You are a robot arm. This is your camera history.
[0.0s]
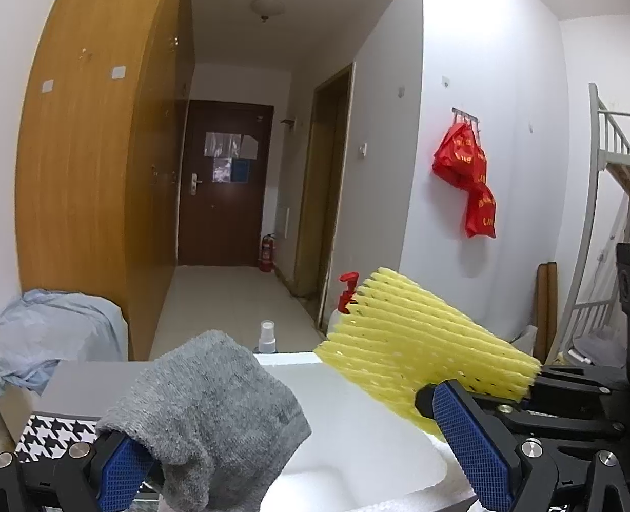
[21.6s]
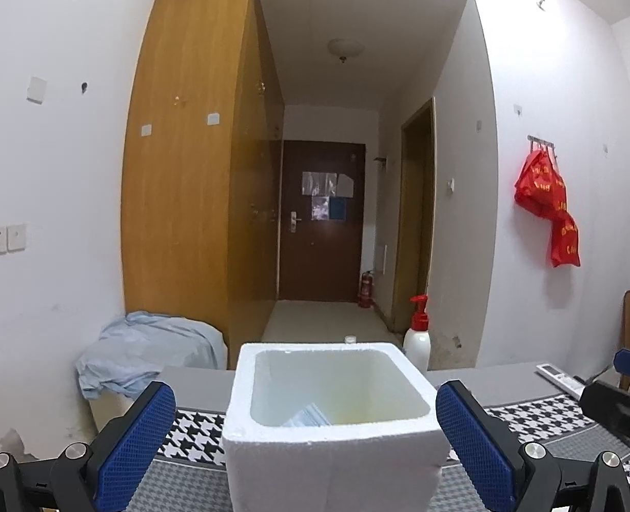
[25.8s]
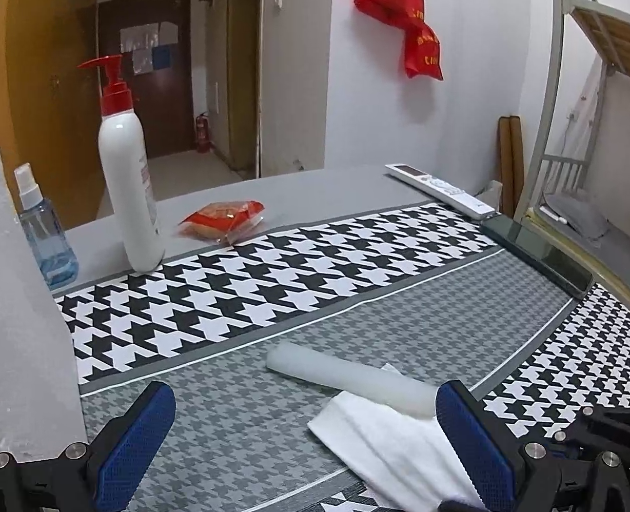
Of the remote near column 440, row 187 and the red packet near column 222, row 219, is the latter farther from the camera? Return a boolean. false
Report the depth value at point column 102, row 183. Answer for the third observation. 2427mm
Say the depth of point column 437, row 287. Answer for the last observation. 270mm
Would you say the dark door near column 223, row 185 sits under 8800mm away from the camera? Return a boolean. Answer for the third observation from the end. true
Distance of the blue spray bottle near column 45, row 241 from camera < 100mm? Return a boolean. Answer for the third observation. false
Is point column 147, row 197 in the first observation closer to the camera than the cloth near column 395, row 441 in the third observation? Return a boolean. false
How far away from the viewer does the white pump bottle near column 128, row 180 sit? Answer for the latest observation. 219mm
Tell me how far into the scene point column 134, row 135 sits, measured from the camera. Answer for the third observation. 214mm
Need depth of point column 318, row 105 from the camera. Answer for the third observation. 1276mm
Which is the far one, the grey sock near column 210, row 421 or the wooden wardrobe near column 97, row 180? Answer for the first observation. the wooden wardrobe
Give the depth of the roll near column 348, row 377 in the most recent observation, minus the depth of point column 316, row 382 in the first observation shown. -83mm
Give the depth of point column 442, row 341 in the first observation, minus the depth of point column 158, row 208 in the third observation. -231mm
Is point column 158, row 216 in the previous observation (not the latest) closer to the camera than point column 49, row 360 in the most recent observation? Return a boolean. false
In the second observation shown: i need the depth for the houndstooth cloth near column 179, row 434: 375mm
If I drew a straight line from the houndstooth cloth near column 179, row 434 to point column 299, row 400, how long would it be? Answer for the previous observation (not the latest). 203mm
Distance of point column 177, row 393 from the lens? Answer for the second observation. 485mm
